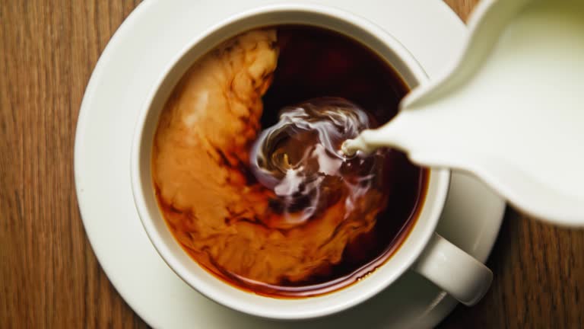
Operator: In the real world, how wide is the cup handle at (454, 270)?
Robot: About 13 millimetres, judging by the image.
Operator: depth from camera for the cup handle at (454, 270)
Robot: Roughly 240 millimetres.
